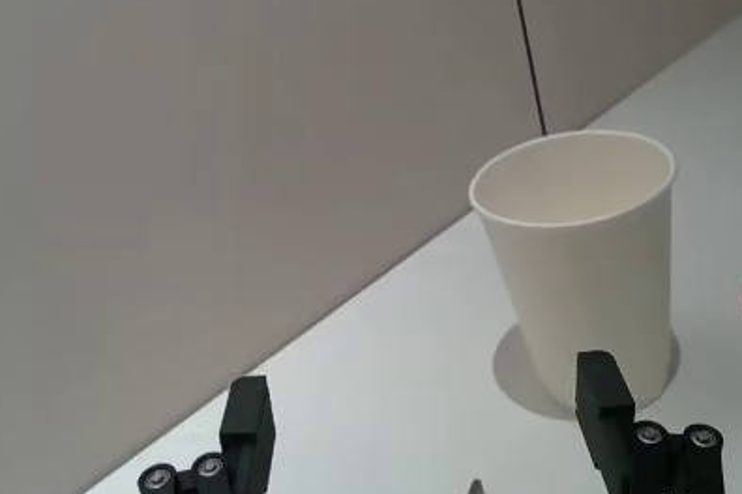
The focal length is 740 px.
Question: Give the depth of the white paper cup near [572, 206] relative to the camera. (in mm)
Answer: The white paper cup near [572, 206] lies at roughly 349 mm from the camera.

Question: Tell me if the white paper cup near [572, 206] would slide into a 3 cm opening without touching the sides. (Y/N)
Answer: N.

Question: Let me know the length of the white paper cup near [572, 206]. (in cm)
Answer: Judging from the image, the white paper cup near [572, 206] is about 12.4 cm long.

